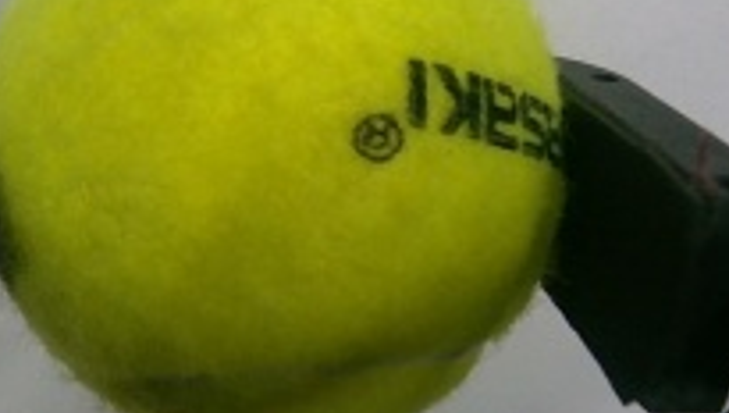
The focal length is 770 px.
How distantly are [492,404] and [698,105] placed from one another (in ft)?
0.30

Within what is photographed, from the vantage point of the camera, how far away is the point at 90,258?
0.254 feet

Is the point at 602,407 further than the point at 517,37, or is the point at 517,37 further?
the point at 602,407

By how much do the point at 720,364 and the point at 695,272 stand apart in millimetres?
13

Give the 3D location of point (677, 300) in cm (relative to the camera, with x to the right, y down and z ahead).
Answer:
(3.2, 1.0, 8.8)

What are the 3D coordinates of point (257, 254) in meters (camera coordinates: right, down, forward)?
(-0.011, 0.005, 0.077)

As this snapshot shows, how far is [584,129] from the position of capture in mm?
101

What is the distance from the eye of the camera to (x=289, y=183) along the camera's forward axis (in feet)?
0.25

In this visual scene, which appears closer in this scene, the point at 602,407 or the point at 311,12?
the point at 311,12

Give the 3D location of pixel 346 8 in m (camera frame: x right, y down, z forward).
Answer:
(-0.002, -0.020, 0.079)

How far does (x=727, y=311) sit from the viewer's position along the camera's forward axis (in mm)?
89

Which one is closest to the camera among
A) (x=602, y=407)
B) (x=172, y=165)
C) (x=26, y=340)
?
(x=172, y=165)

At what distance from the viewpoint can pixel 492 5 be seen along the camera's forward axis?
0.09 meters

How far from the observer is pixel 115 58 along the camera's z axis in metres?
0.08

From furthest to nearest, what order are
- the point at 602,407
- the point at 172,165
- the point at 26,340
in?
1. the point at 602,407
2. the point at 26,340
3. the point at 172,165

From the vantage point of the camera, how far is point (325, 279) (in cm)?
7.8

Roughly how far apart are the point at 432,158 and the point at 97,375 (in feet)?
0.14

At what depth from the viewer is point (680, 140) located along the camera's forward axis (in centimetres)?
9.4

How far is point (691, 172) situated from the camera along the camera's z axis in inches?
3.42

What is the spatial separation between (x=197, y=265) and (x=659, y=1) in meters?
0.16

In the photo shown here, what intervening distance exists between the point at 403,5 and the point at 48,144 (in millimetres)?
41

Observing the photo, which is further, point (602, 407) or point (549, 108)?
point (602, 407)

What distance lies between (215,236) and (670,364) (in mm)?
51
